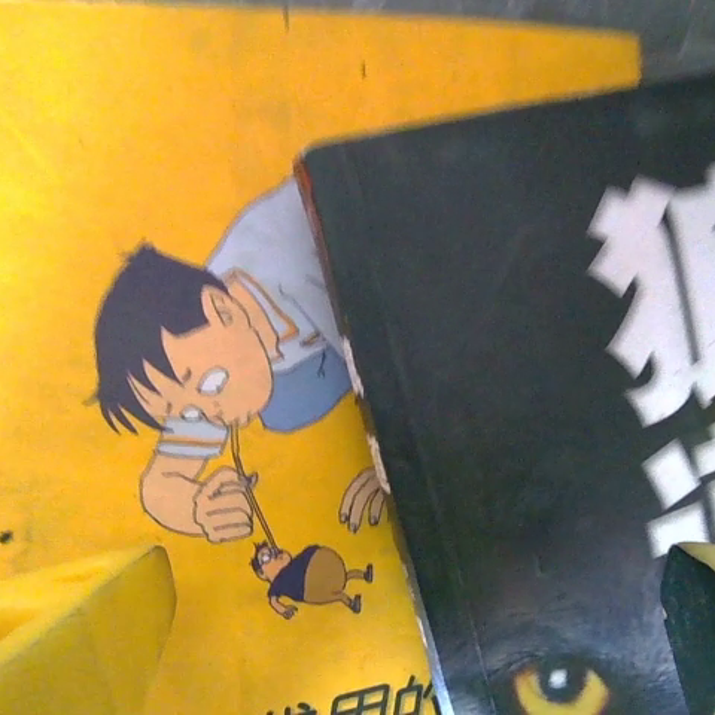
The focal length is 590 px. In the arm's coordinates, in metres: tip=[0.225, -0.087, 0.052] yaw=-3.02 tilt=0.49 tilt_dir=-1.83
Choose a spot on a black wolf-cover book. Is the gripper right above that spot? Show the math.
Black wolf-cover book: at (560, 373)
Spot straight below the gripper: (402, 558)
Offset right in the picture ≈ 0.030 m
Offset up in the picture ≈ 0.032 m
Picture right, in the arm's axes = (cos(yaw), sin(yaw)) = (cos(-3.02), sin(-3.02)) = (-0.993, -0.121)
Picture up, in the arm's axes = (-sin(yaw), cos(yaw)) = (0.121, -0.993)
Move = offset right × picture right + offset up × picture up = 0.030 × (-0.993, -0.121) + 0.032 × (0.121, -0.993) = (-0.026, -0.035) m
New position = tip + move = (0.225, -0.087) + (-0.026, -0.035) = (0.199, -0.122) m
Distance to move = √((-0.026)² + (-0.035)²) = 0.044 m
Lined up (within 0.02 m)? 0.044 ≥ 0.02, so no
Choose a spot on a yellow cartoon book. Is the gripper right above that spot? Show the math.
Yellow cartoon book: at (84, 224)
Spot straight below the gripper: (402, 558)
Offset right in the picture ≈ -0.059 m
Offset up in the picture ≈ 0.062 m
Picture right, in the arm's axes = (cos(yaw), sin(yaw)) = (cos(-3.02), sin(-3.02)) = (-0.993, -0.121)
Picture up, in the arm's axes = (-sin(yaw), cos(yaw)) = (0.121, -0.993)
Move = offset right × picture right + offset up × picture up = -0.059 × (-0.993, -0.121) + 0.062 × (0.121, -0.993) = (0.066, -0.054) m
New position = tip + move = (0.225, -0.087) + (0.066, -0.054) = (0.291, -0.141) m
Distance to move = √(0.066² + (-0.054)²) = 0.085 m
Lined up (within 0.02 m)? 0.085 ≥ 0.02, so no
